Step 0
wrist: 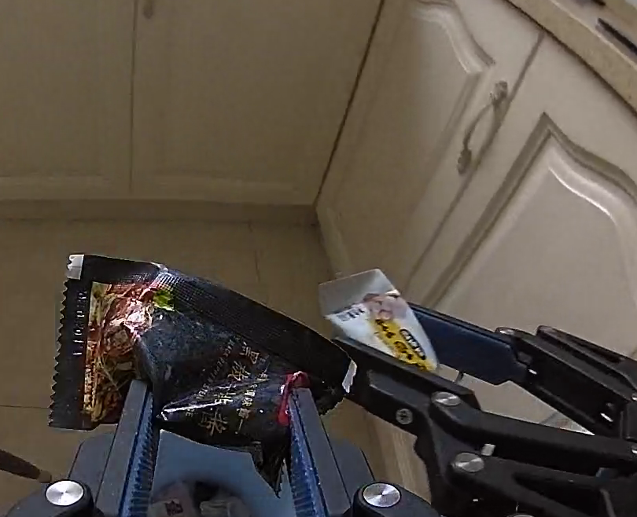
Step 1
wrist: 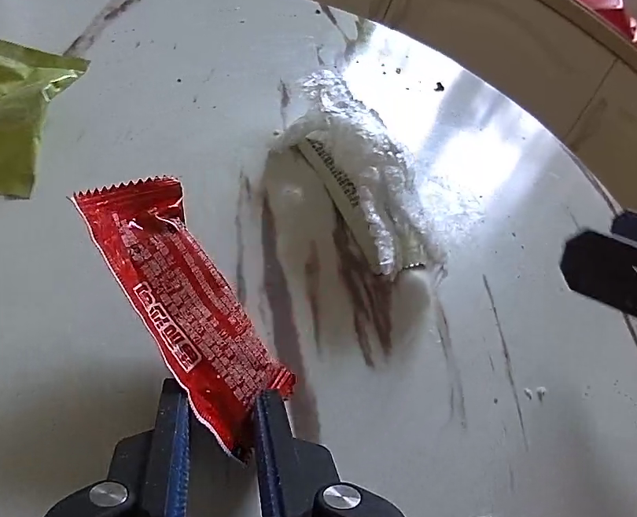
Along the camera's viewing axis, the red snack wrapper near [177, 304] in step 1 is 4.7 inches out.
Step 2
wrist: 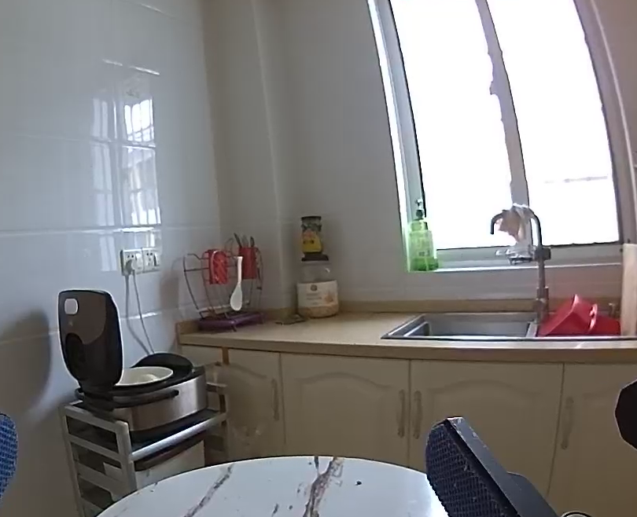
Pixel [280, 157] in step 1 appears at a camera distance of 8.4 inches.
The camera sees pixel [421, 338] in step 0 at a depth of 6.7 inches.
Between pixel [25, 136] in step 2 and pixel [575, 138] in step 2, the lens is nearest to pixel [25, 136] in step 2.
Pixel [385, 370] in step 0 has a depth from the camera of 5.4 inches.
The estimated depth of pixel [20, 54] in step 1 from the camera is 7.1 inches.
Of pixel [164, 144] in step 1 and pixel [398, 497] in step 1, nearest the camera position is pixel [398, 497] in step 1.
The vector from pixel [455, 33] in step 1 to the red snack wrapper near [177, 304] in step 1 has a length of 33.9 inches.
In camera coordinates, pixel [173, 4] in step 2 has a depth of 74.4 inches.
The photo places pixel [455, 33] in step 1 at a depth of 32.1 inches.
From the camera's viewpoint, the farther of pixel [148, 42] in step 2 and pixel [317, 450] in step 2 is pixel [148, 42] in step 2.
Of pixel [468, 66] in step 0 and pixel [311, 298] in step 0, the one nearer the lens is pixel [468, 66] in step 0.
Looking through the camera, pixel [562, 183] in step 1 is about 12.3 inches away.
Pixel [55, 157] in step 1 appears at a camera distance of 6.6 inches.
